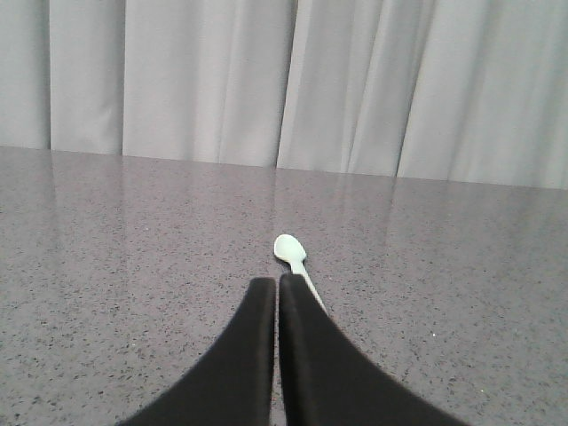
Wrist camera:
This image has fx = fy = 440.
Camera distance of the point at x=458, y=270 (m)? around 0.465 m
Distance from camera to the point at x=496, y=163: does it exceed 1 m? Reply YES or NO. NO
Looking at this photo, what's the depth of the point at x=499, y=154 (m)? around 0.838 m
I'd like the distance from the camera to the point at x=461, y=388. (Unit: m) around 0.293 m
